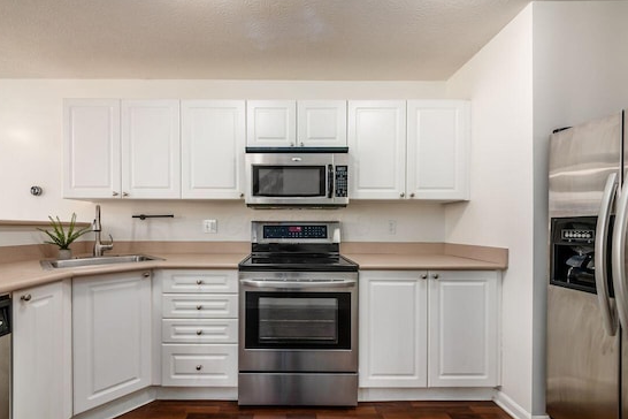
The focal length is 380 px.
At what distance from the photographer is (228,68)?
9.63ft

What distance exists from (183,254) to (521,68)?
2.63 m

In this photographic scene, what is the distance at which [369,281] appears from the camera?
241 cm

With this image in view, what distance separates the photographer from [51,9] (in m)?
2.11

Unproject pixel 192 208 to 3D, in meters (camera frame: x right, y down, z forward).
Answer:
(-1.02, 0.00, 3.12)

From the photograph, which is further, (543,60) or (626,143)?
(543,60)

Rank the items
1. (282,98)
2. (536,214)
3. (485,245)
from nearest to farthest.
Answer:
(536,214) → (485,245) → (282,98)

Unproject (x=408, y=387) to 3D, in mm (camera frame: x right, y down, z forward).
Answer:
(604, 1138, 2403)

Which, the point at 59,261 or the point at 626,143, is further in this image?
the point at 59,261

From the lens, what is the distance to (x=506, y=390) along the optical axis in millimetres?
2333

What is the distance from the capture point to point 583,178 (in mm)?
1801

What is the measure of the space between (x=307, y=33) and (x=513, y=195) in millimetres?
1600

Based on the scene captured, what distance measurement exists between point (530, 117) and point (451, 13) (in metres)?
0.74

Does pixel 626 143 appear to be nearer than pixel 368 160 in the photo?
Yes

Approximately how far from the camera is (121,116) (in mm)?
2731

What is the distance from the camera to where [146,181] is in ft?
9.03

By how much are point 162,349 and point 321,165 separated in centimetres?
164

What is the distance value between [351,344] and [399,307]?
1.26 feet

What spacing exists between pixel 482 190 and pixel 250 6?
1.89m

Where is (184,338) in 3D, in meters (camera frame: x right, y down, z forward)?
(-0.83, 0.83, 2.35)

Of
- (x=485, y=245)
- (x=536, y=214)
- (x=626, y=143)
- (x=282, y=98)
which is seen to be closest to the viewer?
(x=626, y=143)

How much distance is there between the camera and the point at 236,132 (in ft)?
9.18

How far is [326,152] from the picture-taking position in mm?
2767
